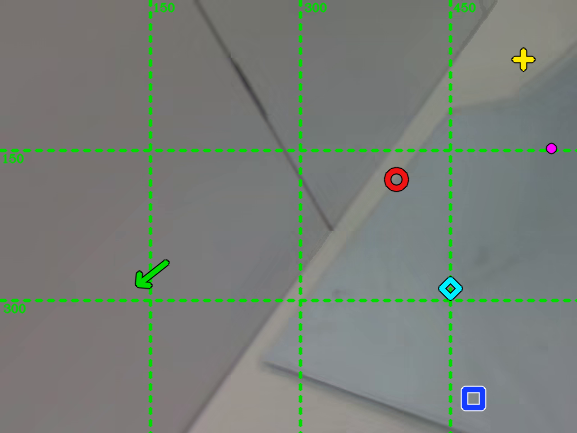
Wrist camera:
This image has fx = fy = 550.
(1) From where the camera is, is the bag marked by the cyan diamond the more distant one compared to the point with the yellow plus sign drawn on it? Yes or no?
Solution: No
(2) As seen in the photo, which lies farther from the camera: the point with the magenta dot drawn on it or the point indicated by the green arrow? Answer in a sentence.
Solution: Of the point with the magenta dot drawn on it and the point indicated by the green arrow, the one with the larger depth is the point with the magenta dot drawn on it.
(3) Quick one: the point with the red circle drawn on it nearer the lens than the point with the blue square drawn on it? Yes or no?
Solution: No
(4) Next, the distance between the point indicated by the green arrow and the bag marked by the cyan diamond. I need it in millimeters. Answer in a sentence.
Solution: Measured point to point, the point indicated by the green arrow and the bag marked by the cyan diamond are 220 millimetres apart.
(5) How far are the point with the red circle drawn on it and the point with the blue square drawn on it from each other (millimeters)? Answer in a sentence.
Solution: The direct distance between the point with the red circle drawn on it and the point with the blue square drawn on it works out to 244 millimetres.
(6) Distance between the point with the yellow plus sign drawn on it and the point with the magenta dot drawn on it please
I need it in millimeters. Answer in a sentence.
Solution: A string stretched from the point with the yellow plus sign drawn on it to the point with the magenta dot drawn on it would measure 169 millimetres.
